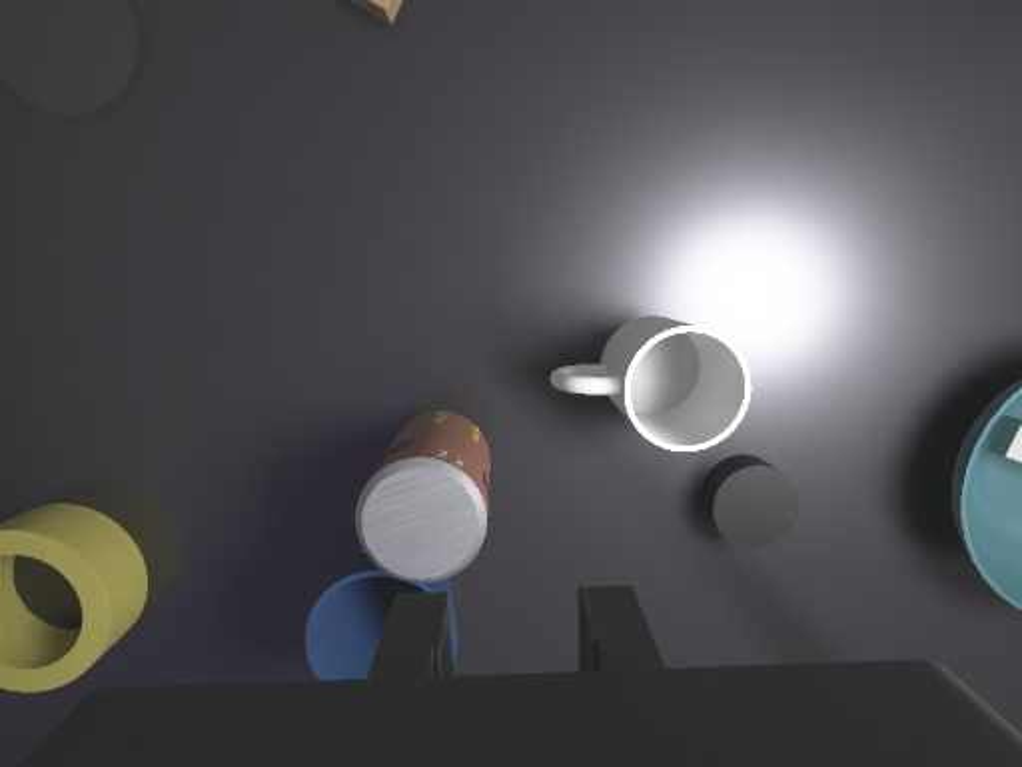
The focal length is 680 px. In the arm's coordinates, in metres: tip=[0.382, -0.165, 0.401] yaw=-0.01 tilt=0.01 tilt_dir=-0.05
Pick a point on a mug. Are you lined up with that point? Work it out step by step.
Mug: at (669, 382)
Where the gripper would land: (503, 377)
Offset right in the image ≈ 0.110 m
Offset up in the image ≈ -0.007 m
Image right, in the arm's axes = (cos(yaw), sin(yaw)) = (cos(-0.01), sin(-0.01)) = (1.000, -0.010)
Image up, in the arm's axes = (-sin(yaw), cos(yaw)) = (0.010, 1.000)
Move = offset right * image right + offset up * image up = 0.110 * (1.000, -0.010) + (-0.007) * (0.010, 1.000) = (0.110, -0.008) m
Target = tip + move = (0.382, -0.165) + (0.110, -0.008) = (0.492, -0.173) m
Distance to move = sqrt(0.110^2 + (-0.008)^2) = 0.110 m
Lined up (within 0.02 m)? 0.110 >= 0.02, so no
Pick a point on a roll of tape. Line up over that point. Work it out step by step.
Roll of tape: at (98, 584)
Where the gripper would land: (503, 377)
Offset right in the image ≈ -0.252 m
Offset up in the image ≈ -0.113 m
Image right, in the arm's axes = (cos(yaw), sin(yaw)) = (cos(-0.01), sin(-0.01)) = (1.000, -0.010)
Image up, in the arm's axes = (-sin(yaw), cos(yaw)) = (0.010, 1.000)
Move = offset right * image right + offset up * image up = -0.252 * (1.000, -0.010) + (-0.113) * (0.010, 1.000) = (-0.253, -0.110) m
Target = tip + move = (0.382, -0.165) + (-0.253, -0.110) = (0.129, -0.275) m
Distance to move = sqrt((-0.253)^2 + (-0.110)^2) = 0.276 m
Lined up before the move (within 0.02 m)? 0.276 >= 0.02, so no
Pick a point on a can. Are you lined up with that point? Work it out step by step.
Can: at (428, 500)
Where the gripper would land: (503, 377)
Offset right in the image ≈ -0.039 m
Offset up in the image ≈ -0.041 m
Image right, in the arm's axes = (cos(yaw), sin(yaw)) = (cos(-0.01), sin(-0.01)) = (1.000, -0.010)
Image up, in the arm's axes = (-sin(yaw), cos(yaw)) = (0.010, 1.000)
Move = offset right * image right + offset up * image up = -0.039 * (1.000, -0.010) + (-0.041) * (0.010, 1.000) = (-0.039, -0.041) m
Target = tip + move = (0.382, -0.165) + (-0.039, -0.041) = (0.343, -0.206) m
Distance to move = sqrt((-0.039)^2 + (-0.041)^2) = 0.057 m
Lined up (within 0.02 m)? 0.057 >= 0.02, so no
